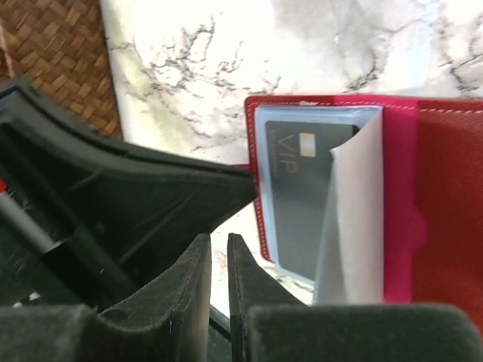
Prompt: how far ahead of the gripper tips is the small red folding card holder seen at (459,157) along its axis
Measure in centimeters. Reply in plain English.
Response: Something like 1.4 cm.

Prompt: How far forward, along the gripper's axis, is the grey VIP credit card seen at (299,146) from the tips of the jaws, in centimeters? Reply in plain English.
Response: 5.0 cm or so.

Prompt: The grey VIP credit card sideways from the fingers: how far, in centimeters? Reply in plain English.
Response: Should be 3.7 cm right.

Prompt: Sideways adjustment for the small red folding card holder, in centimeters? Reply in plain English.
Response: 8.7 cm right, more or less.

